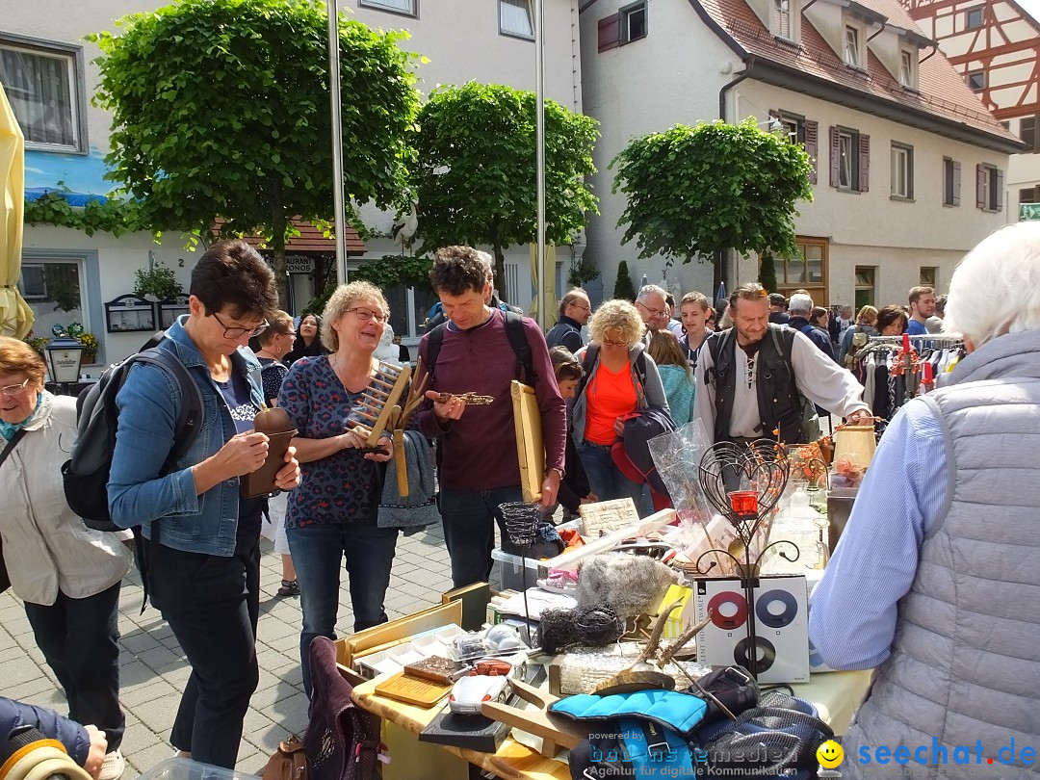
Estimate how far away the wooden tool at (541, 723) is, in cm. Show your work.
Edge pixels: (509, 682), (587, 736)
Real size parallel to the image plane ≈ 23.2 cm
Size in pixels = √((587 - 509)² + (736 - 682)²) = 95 px
Focal length ≈ 760 px
Depth = focal length × real size / size in pixels = 760 × 23.2 / 95 = 185.6 cm
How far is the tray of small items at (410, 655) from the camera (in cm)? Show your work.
Edge pixels: (354, 661), (465, 633)
Real size parallel to the image plane ≈ 36.6 cm
Size in pixels = √((465 - 354)² + (661 - 633)²) = 114 px
Depth = focal length × real size / size in pixels = 760 × 36.6 / 114 = 244.0 cm
